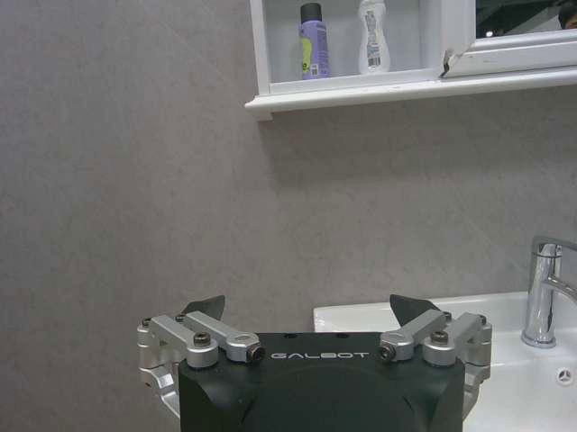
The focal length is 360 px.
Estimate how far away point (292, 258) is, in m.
0.69
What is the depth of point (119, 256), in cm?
70.2
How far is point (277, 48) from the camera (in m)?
0.62
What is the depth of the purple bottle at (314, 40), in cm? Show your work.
Real span ≈ 4.0 cm
Edges: (301, 41), (326, 40)
Span in the image = √((326 − 301)² + (41 − 40)²) = 25 px
Distance from the camera = focal length × real span / span in the image = 360 × 4.0 / 25 = 57.6 cm
